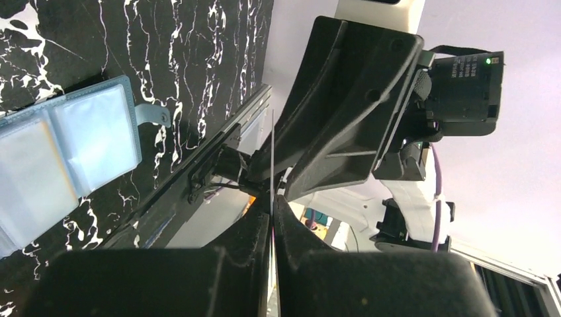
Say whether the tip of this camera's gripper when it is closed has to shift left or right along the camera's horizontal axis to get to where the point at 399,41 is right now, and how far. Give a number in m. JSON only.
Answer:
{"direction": "right", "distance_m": 0.076}

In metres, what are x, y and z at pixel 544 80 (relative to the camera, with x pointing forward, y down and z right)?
(0.532, -0.153, 0.507)

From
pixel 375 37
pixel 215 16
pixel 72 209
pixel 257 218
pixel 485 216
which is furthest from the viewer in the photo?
pixel 485 216

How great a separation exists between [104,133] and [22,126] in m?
0.068

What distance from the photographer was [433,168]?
0.356 m

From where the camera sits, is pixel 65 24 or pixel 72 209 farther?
pixel 72 209

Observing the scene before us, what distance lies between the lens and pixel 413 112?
0.280 meters

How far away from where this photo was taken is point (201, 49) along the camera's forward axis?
1.284 feet

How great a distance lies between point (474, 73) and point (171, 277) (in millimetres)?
269

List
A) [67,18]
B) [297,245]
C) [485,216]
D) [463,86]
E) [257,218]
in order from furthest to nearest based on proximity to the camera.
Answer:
[485,216], [463,86], [67,18], [257,218], [297,245]

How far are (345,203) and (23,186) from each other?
17.21 inches

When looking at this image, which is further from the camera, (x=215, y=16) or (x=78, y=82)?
(x=215, y=16)

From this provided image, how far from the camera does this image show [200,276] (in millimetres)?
31

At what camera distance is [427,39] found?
0.573 meters

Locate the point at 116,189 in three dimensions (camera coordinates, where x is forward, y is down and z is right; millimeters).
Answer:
(325, 32, -181)

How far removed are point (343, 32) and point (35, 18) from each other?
0.203m

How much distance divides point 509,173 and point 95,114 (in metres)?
0.790

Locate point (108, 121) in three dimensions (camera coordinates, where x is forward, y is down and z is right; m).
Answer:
(0.255, -0.036, -0.150)

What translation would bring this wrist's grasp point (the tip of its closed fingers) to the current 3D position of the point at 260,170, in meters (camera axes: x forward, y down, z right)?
(0.021, -0.013, -0.007)

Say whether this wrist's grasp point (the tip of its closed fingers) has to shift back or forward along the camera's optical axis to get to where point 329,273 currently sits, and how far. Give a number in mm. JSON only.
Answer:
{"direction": "back", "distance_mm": 118}

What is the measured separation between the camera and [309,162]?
159 mm

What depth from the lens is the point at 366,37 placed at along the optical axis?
0.184 meters

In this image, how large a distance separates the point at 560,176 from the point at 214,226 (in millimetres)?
792

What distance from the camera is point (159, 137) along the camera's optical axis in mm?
369

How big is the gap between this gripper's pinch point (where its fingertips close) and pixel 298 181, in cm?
1.7

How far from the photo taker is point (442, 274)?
0.031 metres

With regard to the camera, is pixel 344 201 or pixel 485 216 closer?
pixel 344 201
